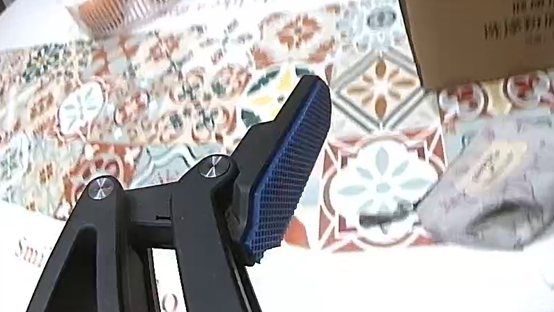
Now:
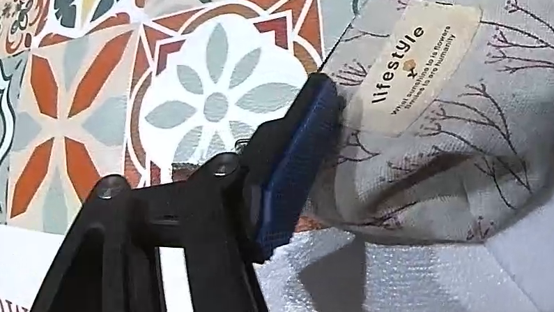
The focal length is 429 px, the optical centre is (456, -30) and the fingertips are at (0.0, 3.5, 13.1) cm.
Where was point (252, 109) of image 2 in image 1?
[406, 190]
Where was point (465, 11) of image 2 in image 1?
[520, 145]
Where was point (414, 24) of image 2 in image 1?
[495, 149]
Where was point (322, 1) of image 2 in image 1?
[444, 137]
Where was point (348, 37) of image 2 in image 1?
[461, 156]
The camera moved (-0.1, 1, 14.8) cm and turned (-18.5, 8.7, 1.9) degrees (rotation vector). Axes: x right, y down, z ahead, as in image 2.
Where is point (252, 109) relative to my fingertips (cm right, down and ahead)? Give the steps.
In image 1: (406, 190)
Lens distortion: too large to triangulate
Depth: about 12.9 cm
Right of the camera: about -6.9 cm
Down from the camera: about 4.8 cm
From the fingertips = (right, down, depth) - fingertips = (-6.9, 4.8, 12.9) - (0.0, 3.5, 13.1) = (-6.9, 1.3, -0.2) cm
Is that point where the fingertips would close? no
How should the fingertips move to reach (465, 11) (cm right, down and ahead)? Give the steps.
In image 1: (520, 145)
Lens distortion: too large to triangulate
Depth: about 12.1 cm
Right of the camera = (x - centre x) * depth / focal length = (465 - 456) * 12.1 / 429 = 0.3 cm
Down from the camera = (y - centre y) * depth / focal length = (11 - (-30)) * 12.1 / 429 = 1.2 cm
From the fingertips = (right, down, depth) - fingertips = (0.3, 1.2, 12.1) - (0.0, 3.5, 13.1) = (0.3, -2.3, -1.0) cm
Is that point where the fingertips would close? no
